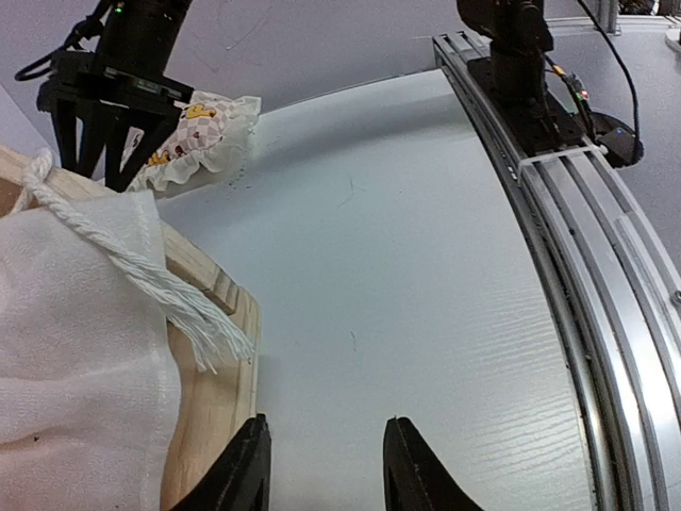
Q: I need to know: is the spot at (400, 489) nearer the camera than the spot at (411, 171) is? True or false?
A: True.
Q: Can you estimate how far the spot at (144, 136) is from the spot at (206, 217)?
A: ~18cm.
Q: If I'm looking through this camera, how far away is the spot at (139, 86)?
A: ~20cm.
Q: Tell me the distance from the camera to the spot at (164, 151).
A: ~46cm.
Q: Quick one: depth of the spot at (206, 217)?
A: ~41cm.
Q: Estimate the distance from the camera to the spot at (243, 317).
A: ~20cm.
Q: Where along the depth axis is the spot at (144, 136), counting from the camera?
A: ~24cm.
